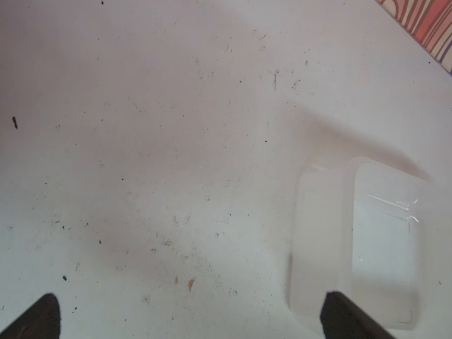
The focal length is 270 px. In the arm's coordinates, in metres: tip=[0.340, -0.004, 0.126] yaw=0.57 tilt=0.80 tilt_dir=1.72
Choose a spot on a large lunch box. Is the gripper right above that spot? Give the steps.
Large lunch box: pixel (355, 246)
Where the gripper would land: (129, 269)
Error right in the picture ≈ 0.226 m
Error up in the picture ≈ 0.010 m
Picture right, in the arm's axes = (cos(yaw), sin(yaw)) = (cos(0.57), sin(0.57)) = (0.842, 0.540)
Picture up, in the arm's axes = (-sin(yaw), cos(yaw)) = (-0.540, 0.842)
Move = error right × picture right + error up × picture up = 0.226 × (0.842, 0.540) + 0.010 × (-0.540, 0.842) = (0.185, 0.130) m
New position = tip + move = (0.340, -0.004) + (0.185, 0.130) = (0.525, 0.126) m
Distance to move = √(0.185² + 0.130²) = 0.226 m
Lined up (within 0.02 m)? 0.226 ≥ 0.02, so no
